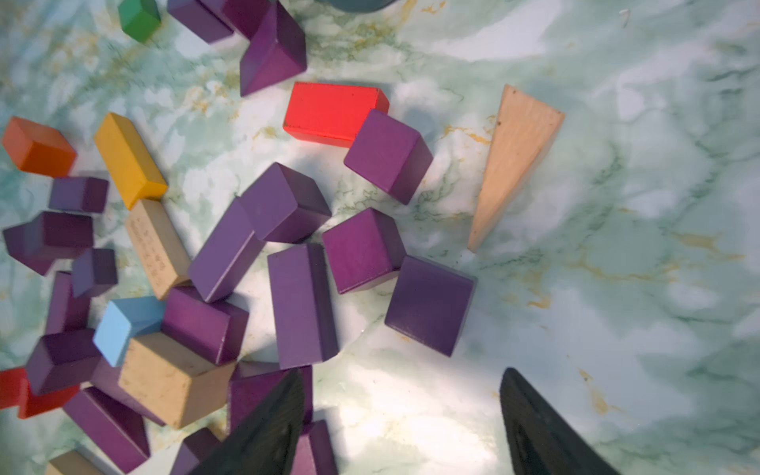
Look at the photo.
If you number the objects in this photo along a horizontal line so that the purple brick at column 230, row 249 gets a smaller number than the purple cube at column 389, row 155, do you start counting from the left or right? left
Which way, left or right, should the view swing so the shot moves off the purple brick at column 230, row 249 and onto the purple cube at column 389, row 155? right
